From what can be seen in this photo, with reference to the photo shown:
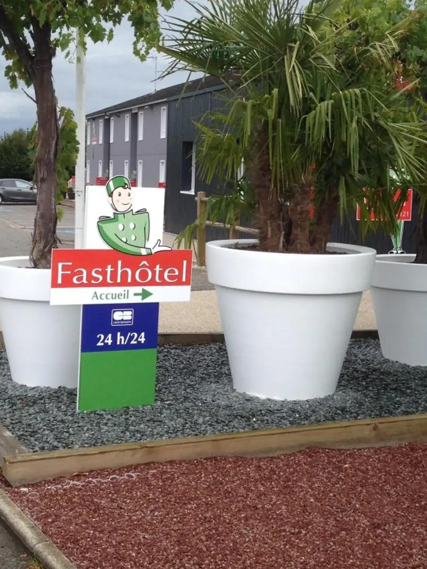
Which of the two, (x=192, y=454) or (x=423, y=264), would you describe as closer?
(x=192, y=454)

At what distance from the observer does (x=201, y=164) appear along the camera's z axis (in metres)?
6.60

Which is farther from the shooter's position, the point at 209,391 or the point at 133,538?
the point at 209,391

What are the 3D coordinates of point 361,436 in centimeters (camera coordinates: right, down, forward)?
(82, 84, 509)

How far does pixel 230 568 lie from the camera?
3.48m

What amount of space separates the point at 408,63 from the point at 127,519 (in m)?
4.71

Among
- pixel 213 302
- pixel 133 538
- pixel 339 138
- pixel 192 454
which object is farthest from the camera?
pixel 213 302

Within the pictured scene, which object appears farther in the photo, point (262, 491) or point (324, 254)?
point (324, 254)

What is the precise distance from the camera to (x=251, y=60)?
604 centimetres

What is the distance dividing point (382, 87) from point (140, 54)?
1782 mm

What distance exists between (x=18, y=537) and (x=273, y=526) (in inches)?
42.8

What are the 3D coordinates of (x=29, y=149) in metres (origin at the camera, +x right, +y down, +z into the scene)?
(-1.45, -1.07, 7.12)

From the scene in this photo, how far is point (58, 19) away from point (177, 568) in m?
4.29

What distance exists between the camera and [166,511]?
13.2 feet

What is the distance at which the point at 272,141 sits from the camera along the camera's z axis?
227 inches

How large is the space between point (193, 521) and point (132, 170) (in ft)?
98.6

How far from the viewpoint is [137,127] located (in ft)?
110

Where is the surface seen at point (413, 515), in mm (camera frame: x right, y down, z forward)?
(891, 1029, 4097)

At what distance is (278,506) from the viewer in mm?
4122

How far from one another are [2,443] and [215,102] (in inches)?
659

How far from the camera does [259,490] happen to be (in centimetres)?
430

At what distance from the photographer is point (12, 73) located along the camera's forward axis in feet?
23.4

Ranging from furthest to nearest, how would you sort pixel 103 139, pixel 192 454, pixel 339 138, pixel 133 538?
pixel 103 139 → pixel 339 138 → pixel 192 454 → pixel 133 538
